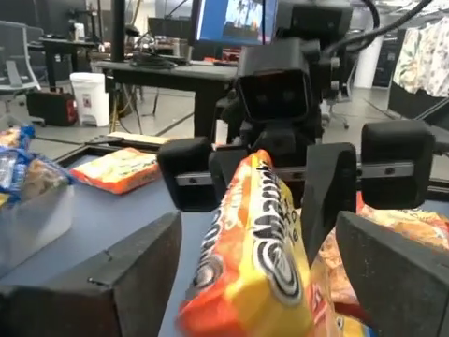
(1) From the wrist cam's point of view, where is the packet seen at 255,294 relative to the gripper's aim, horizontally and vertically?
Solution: 4 mm to the left / 2 mm down.
